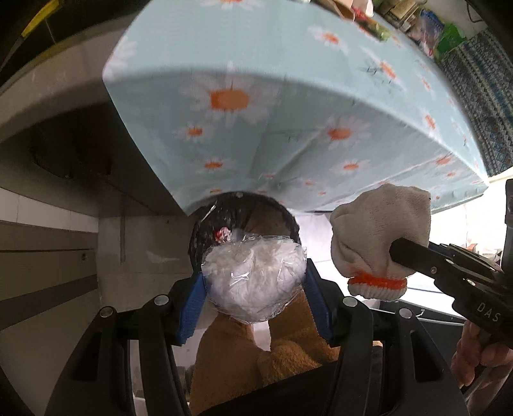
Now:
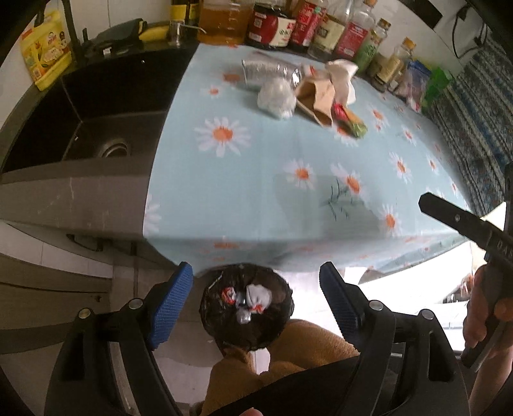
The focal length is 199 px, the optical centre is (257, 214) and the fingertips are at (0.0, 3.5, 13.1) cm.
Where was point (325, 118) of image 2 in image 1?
[346, 11]
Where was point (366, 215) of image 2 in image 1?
[408, 102]
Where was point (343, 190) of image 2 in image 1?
[379, 69]
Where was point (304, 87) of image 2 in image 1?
out of view
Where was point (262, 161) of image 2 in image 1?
[280, 17]
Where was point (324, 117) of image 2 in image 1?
[346, 11]
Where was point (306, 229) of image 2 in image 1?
[347, 83]
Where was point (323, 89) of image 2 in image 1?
out of view
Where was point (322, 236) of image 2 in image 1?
[367, 99]
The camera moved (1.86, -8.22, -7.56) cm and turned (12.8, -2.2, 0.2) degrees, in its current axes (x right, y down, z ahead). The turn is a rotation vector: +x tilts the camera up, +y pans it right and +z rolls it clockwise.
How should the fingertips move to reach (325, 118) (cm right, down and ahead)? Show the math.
In image 1: (346, 11)
Lens distortion: too large to triangulate
Estimated depth ≈ 25.1 cm
Right of the camera ≈ 9.8 cm
Down from the camera ≈ -13.8 cm
Offset = (right, down, depth) − fingertips = (9.8, -13.8, 25.1) − (0.0, 3.5, 13.1) = (9.8, -17.3, 12.0) cm
If I closed now, would that point be between the fingertips? no
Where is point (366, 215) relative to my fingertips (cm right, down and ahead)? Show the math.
In image 1: (408, 102)
Lens distortion: too large to triangulate
Estimated depth ≈ 22.2 cm
Right of the camera ≈ 13.7 cm
Down from the camera ≈ 0.2 cm
Offset = (right, down, depth) − fingertips = (13.7, 0.2, 22.2) − (0.0, 3.5, 13.1) = (13.7, -3.3, 9.1) cm
If I closed now, would that point be between the fingertips? no
